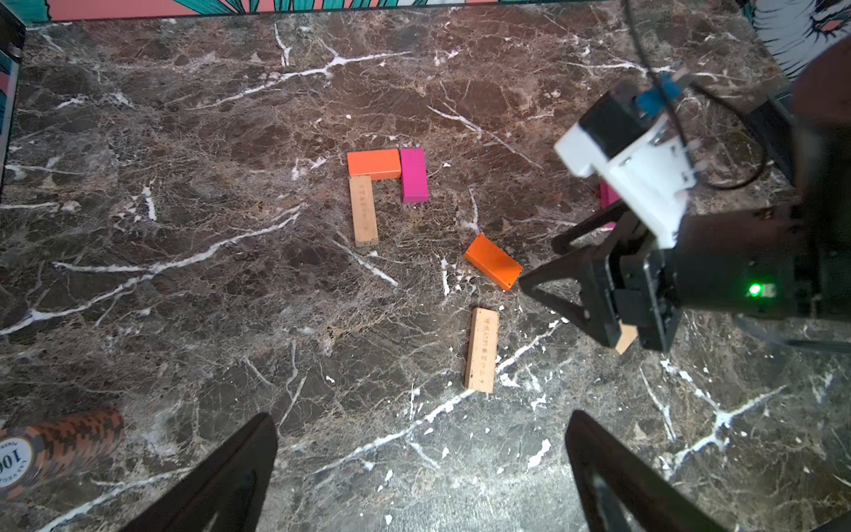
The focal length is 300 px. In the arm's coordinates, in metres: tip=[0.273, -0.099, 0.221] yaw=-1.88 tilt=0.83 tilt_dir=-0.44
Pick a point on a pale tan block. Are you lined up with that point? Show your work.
Pale tan block: at (364, 209)
Going straight down, the gripper lands at: (387, 392)
Offset right in the picture ~ -0.031 m
Offset up in the picture ~ 0.174 m
Picture right, in the arm's axes = (cos(yaw), sin(yaw)) = (cos(-1.88), sin(-1.88)) = (-0.304, -0.953)
Picture up, in the arm's axes = (-sin(yaw), cos(yaw)) = (0.953, -0.304)
Move = offset right * picture right + offset up * picture up = -0.031 * (-0.304, -0.953) + 0.174 * (0.953, -0.304) = (0.175, -0.023) m
Target = tip + move = (0.273, -0.099) + (0.175, -0.023) = (0.448, -0.122) m
Length of the move = sqrt(0.175**2 + (-0.023)**2) = 0.177 m
Lined up (within 0.02 m)? 0.177 >= 0.02, so no
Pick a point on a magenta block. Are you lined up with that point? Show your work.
Magenta block: at (413, 175)
Going straight down, the gripper lands at: (387, 392)
Offset right in the picture ~ 0.022 m
Offset up in the picture ~ 0.217 m
Picture right, in the arm's axes = (cos(yaw), sin(yaw)) = (cos(-1.88), sin(-1.88)) = (-0.304, -0.953)
Picture up, in the arm's axes = (-sin(yaw), cos(yaw)) = (0.953, -0.304)
Move = offset right * picture right + offset up * picture up = 0.022 * (-0.304, -0.953) + 0.217 * (0.953, -0.304) = (0.200, -0.087) m
Target = tip + move = (0.273, -0.099) + (0.200, -0.087) = (0.473, -0.186) m
Length of the move = sqrt(0.200**2 + (-0.087)**2) = 0.218 m
Lined up (within 0.02 m)? 0.218 >= 0.02, so no
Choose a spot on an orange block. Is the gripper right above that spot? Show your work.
Orange block: at (373, 163)
Going straight down, the gripper lands at: (387, 392)
Offset right in the picture ~ -0.024 m
Offset up in the picture ~ 0.227 m
Picture right, in the arm's axes = (cos(yaw), sin(yaw)) = (cos(-1.88), sin(-1.88)) = (-0.304, -0.953)
Picture up, in the arm's axes = (-sin(yaw), cos(yaw)) = (0.953, -0.304)
Move = offset right * picture right + offset up * picture up = -0.024 * (-0.304, -0.953) + 0.227 * (0.953, -0.304) = (0.224, -0.046) m
Target = tip + move = (0.273, -0.099) + (0.224, -0.046) = (0.497, -0.145) m
Length of the move = sqrt(0.224**2 + (-0.046)**2) = 0.229 m
Lined up (within 0.02 m)? 0.229 >= 0.02, so no
